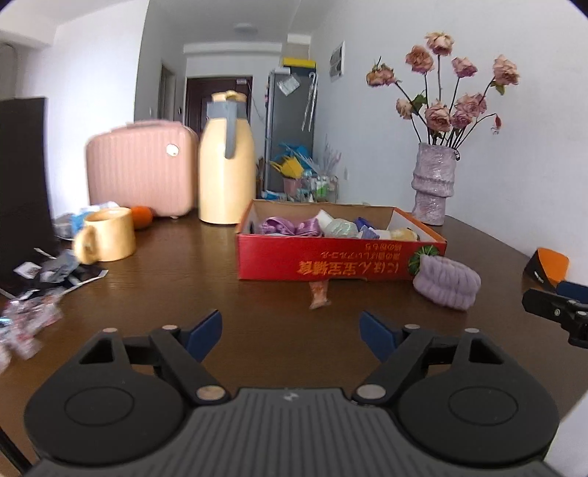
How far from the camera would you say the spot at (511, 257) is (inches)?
21.4
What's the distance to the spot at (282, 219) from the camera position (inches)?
19.1
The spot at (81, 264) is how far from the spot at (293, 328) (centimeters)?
38.2
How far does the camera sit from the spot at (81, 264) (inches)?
14.8
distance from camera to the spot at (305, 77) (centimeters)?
281.7
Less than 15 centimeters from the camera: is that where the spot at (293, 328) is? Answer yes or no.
no
